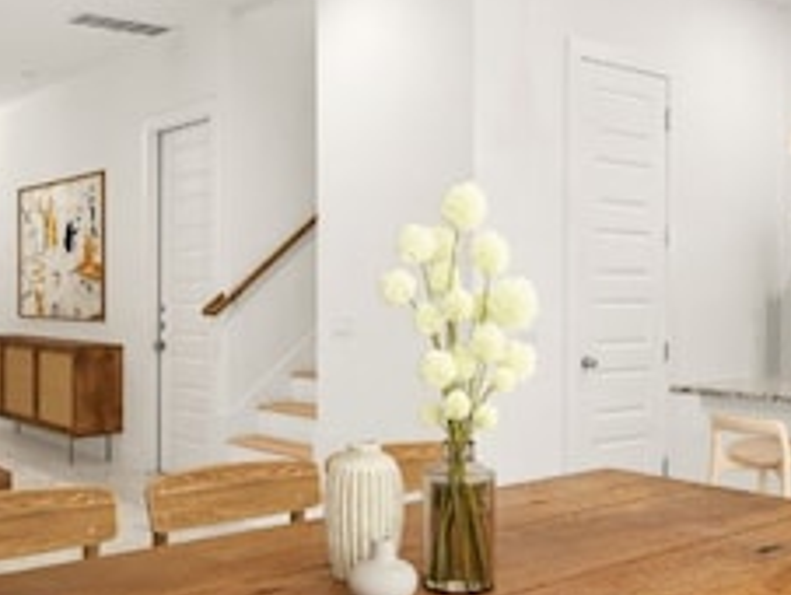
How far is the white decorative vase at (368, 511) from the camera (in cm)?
170.6
